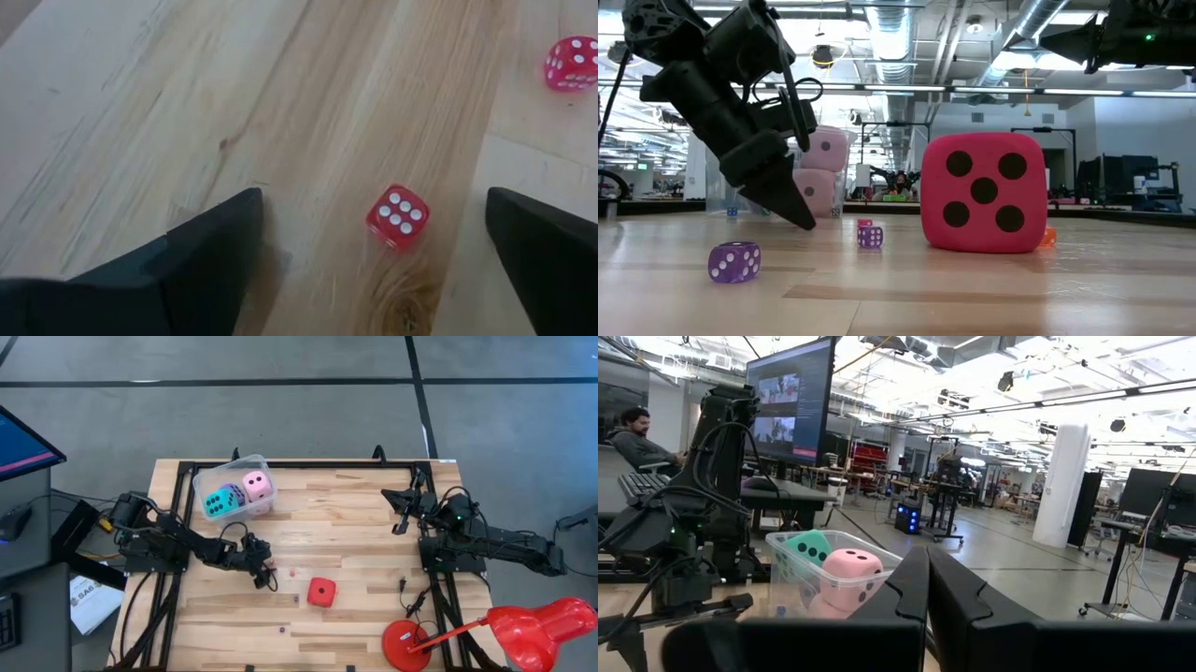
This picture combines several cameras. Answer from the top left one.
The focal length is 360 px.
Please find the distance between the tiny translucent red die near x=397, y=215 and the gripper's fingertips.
The gap from the gripper tips to the tiny translucent red die near x=397, y=215 is around 13mm.

